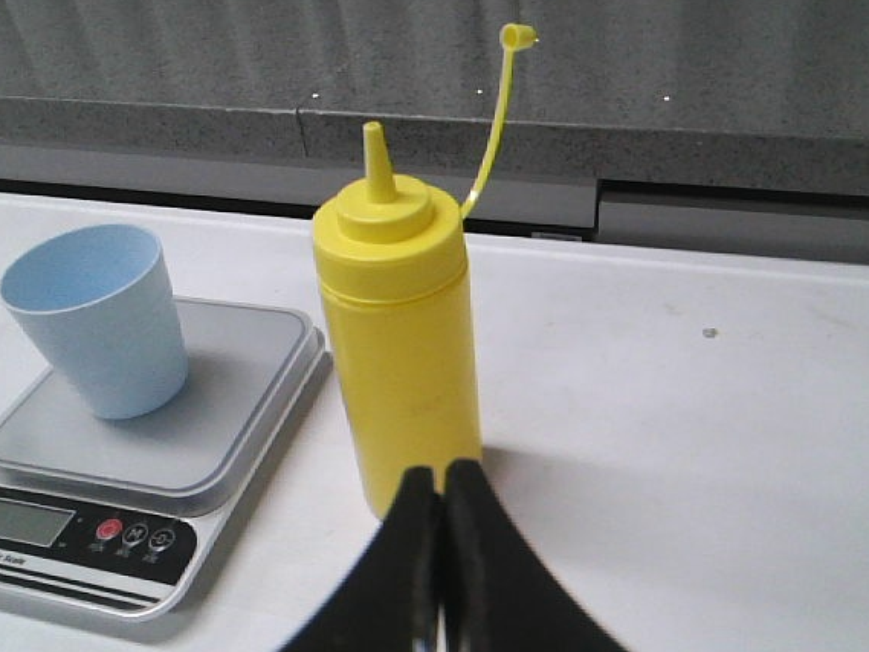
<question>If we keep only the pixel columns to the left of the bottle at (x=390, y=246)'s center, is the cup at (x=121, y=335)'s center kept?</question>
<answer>Yes</answer>
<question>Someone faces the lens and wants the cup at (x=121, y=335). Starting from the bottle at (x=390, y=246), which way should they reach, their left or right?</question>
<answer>Right</answer>
